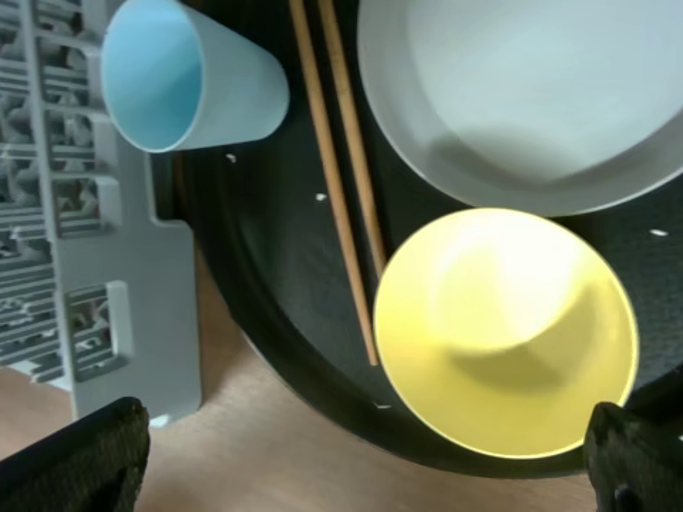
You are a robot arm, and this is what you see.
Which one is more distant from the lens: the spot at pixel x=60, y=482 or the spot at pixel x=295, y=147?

spot at pixel x=295, y=147

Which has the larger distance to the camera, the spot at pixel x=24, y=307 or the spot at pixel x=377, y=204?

spot at pixel x=24, y=307

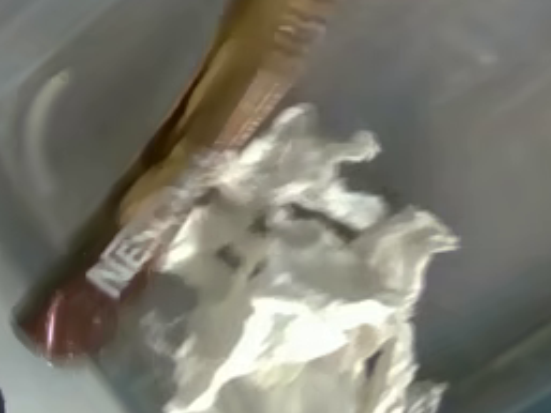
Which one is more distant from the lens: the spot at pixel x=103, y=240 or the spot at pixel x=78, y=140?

spot at pixel x=78, y=140

